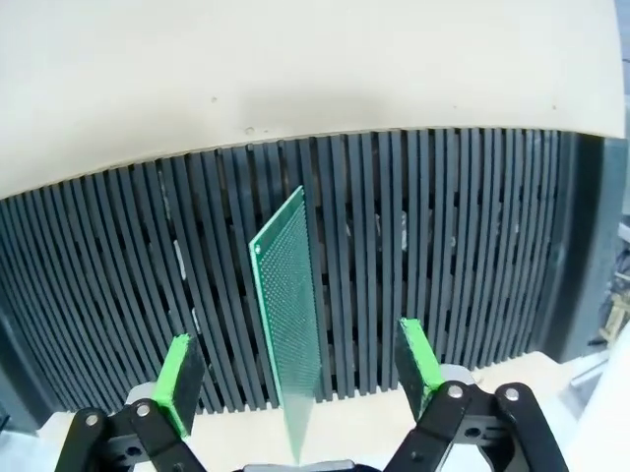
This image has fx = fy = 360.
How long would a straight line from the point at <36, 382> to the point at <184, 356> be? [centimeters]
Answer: 20.4
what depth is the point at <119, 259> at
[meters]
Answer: 0.183
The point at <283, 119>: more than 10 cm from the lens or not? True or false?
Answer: True.
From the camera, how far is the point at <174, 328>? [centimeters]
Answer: 20.6
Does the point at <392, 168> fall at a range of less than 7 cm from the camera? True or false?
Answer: False.
